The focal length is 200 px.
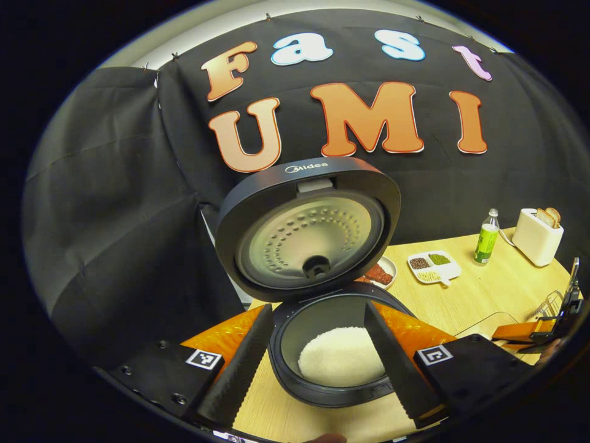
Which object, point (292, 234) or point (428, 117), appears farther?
point (428, 117)

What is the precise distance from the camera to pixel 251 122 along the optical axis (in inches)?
25.79

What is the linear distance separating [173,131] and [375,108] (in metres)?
0.895

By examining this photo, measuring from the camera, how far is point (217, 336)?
0.300ft

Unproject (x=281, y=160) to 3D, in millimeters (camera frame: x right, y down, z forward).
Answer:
(-53, -249, 685)

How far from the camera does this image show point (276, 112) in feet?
1.976

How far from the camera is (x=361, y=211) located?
225 millimetres

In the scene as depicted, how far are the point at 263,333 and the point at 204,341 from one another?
0.045 meters

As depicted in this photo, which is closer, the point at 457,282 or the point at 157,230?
the point at 457,282

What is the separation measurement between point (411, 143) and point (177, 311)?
3.834 feet

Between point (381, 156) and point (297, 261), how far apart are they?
51.1 cm

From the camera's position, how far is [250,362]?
0.081 m

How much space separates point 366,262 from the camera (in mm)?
305

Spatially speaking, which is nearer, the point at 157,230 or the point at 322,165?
the point at 322,165

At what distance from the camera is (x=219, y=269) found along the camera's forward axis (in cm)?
107.1

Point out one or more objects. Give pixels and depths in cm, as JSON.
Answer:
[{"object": "rice cooker", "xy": [312, 289], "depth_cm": 31.4}]

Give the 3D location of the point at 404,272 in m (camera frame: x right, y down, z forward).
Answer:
(0.335, 0.180, 0.519)

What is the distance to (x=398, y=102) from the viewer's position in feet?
1.526
